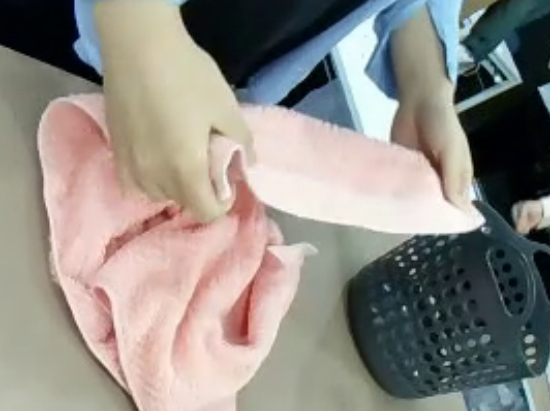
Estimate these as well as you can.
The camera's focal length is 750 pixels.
Q1. Work out how far pixel (381, 395) is from the camera's viewpoint.
A: 1.446 m
B: 0.596 m
C: 0.928 m
D: 2.253 m
A1. C

Q2. In this image, is pixel (311, 1) over 0.3 m away from the camera?
A: Yes
B: No
A2. A

Q3. What's the distance to the towel @ (178, 286) from the camera position?
A: 2.487 m
B: 1.260 m
C: 4.906 m
D: 0.639 m
A3. D

Q4. Estimate the distance from the camera to pixel (174, 333).
A: 0.624 m
B: 1.977 m
C: 0.916 m
D: 1.346 m
A4. A

Q5. From this vantage point, how far off is pixel (151, 209)?
A: 1.373 m
B: 0.317 m
C: 2.857 m
D: 0.660 m
A5. D

Q6. am i right that pixel (360, 321) is further from camera than pixel (228, 69)
A: Yes
B: No
A6. A

